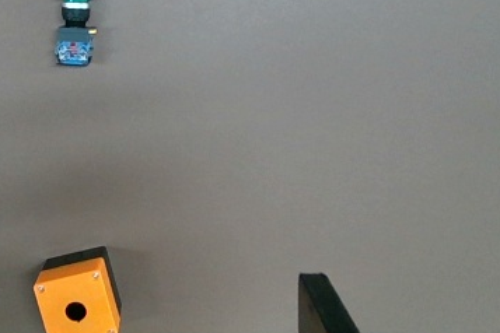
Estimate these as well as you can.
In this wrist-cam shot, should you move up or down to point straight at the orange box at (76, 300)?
down
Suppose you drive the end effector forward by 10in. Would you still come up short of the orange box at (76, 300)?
yes
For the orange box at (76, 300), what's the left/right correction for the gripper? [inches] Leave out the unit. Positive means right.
-3.5
